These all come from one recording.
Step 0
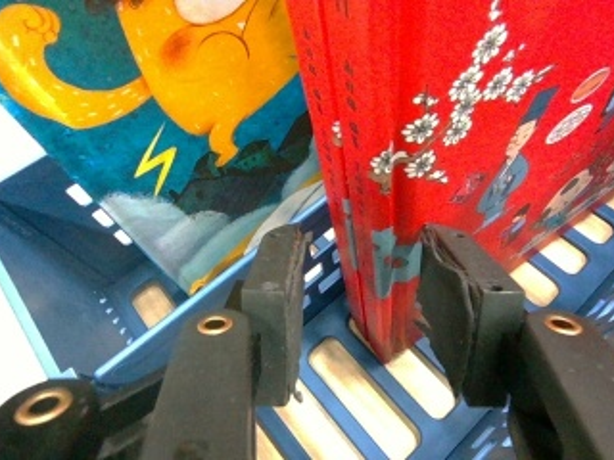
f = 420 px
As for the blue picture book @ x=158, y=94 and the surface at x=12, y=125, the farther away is the surface at x=12, y=125.
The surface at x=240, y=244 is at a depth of 8.1 in.
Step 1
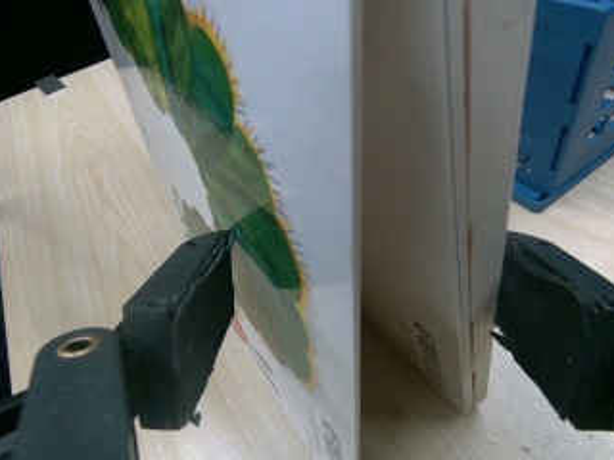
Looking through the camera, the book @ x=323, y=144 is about 2.3 in away.
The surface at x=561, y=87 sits 6.5 in from the camera.
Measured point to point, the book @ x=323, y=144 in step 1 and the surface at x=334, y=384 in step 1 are 2.4 in apart.
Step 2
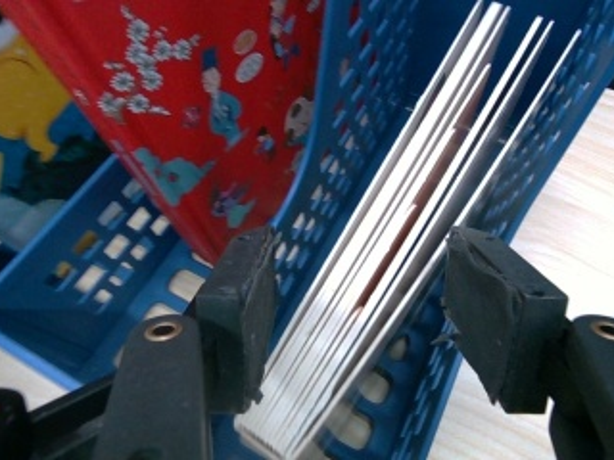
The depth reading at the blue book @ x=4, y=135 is 7.9 in.
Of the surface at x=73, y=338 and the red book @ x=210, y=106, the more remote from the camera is the surface at x=73, y=338.
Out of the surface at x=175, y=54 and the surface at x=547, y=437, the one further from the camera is the surface at x=547, y=437.
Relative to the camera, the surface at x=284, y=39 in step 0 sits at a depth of 5.8 in.
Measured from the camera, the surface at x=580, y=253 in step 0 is 7.8 in away.
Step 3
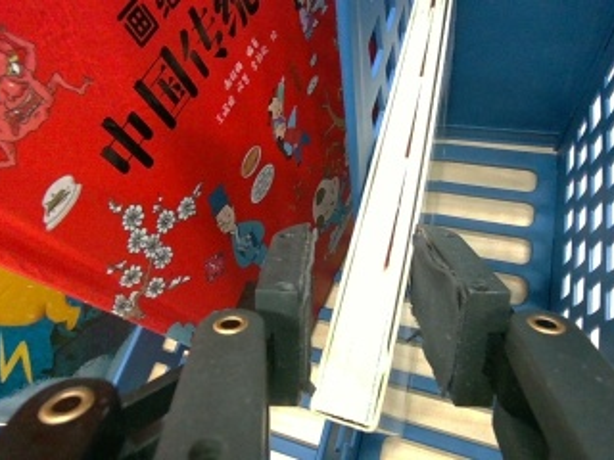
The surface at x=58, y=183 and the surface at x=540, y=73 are 8.9 in apart.
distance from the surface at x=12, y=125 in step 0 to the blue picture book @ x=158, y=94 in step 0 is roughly 8.6 in
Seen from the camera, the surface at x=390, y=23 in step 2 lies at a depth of 7.7 in.
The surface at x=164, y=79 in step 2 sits 6.1 in from the camera.
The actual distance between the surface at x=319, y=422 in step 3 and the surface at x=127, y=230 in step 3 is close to 6.0 in.
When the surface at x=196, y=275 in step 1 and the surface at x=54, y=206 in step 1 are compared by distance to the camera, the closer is the surface at x=196, y=275 in step 1.
